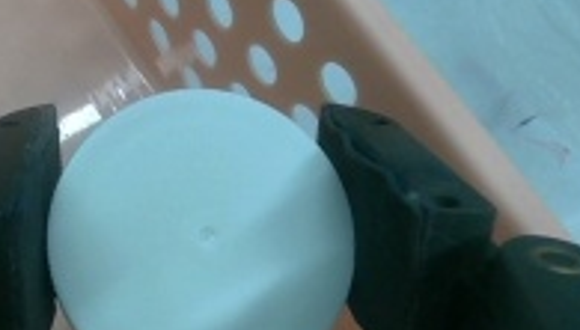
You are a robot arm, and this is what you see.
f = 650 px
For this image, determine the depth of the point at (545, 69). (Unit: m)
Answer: 0.220 m
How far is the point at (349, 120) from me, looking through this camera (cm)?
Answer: 10.6 cm
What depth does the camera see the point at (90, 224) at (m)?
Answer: 0.076 m
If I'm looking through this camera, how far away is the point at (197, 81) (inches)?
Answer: 6.3 in
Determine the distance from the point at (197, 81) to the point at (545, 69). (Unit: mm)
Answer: 117 mm
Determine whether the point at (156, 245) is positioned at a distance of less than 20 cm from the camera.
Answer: yes
